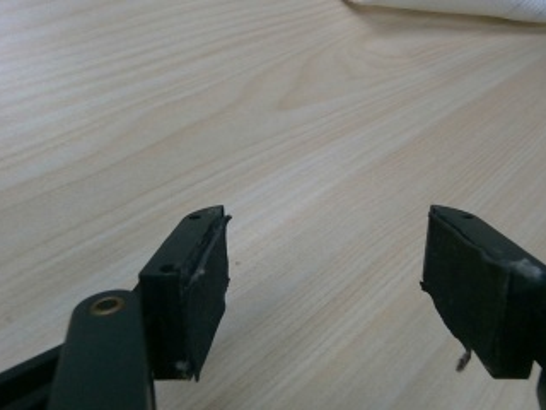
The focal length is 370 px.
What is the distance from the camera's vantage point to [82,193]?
149 millimetres

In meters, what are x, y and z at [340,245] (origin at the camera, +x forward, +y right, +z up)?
(0.161, 0.030, -0.018)

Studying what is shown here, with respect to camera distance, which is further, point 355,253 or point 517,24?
point 517,24

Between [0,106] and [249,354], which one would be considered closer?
[249,354]

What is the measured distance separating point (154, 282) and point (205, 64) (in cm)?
16.3

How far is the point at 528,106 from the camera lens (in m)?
0.253

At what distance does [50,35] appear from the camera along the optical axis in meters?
0.189

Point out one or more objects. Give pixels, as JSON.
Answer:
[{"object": "white cloth", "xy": [488, 5]}]

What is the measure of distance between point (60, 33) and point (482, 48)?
0.290 meters

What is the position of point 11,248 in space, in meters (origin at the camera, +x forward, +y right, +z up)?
(0.133, -0.090, -0.015)

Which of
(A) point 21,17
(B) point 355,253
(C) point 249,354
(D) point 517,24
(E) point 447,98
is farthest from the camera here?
(D) point 517,24

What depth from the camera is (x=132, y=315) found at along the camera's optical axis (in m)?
0.065

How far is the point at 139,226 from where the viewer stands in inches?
5.78

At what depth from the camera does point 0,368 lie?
0.114 metres

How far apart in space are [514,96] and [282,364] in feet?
0.826

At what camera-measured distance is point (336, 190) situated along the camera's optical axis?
0.177 meters

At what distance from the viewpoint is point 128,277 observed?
0.136 metres

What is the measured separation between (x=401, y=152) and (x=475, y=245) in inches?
5.25
